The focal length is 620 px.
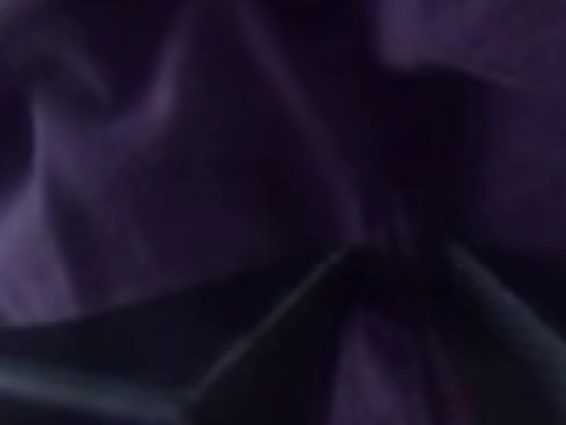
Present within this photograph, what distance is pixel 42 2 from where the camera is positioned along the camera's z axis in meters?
0.125

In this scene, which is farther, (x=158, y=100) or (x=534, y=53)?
(x=158, y=100)

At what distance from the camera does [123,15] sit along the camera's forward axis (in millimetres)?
127

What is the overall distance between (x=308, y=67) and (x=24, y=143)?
69 mm

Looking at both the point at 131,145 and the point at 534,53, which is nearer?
the point at 534,53

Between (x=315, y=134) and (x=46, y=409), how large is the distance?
3.32 inches

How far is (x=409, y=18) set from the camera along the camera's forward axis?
4.36 inches

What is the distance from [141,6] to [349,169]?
5.7cm

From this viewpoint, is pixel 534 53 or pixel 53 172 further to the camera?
pixel 53 172

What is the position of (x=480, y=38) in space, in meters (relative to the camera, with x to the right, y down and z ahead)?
(0.036, -0.031, 0.106)

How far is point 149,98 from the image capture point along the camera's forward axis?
12.5 cm

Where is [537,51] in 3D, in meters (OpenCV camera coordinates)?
(0.046, -0.029, 0.103)

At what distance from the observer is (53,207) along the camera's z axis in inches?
4.99

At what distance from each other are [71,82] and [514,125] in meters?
0.093

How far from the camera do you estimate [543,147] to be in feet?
0.354

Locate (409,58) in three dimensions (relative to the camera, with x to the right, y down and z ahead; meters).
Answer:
(0.024, -0.029, 0.113)

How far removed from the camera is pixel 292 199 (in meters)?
0.120

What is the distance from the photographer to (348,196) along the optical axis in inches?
4.56

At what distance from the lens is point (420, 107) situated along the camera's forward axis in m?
0.117

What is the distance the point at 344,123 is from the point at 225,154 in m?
0.024

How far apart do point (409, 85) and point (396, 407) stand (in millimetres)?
63
